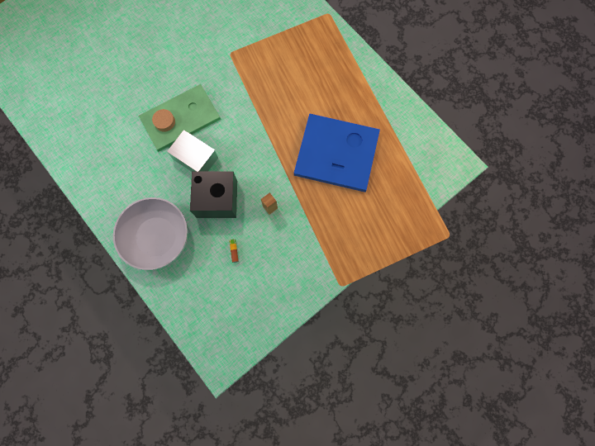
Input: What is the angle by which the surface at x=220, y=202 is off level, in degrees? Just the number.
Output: 0
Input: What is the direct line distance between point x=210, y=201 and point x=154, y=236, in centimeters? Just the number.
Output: 16.0
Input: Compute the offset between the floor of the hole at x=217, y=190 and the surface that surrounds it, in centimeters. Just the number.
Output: 4.8
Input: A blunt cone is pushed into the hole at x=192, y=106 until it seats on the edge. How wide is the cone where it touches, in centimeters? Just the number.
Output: 2.0
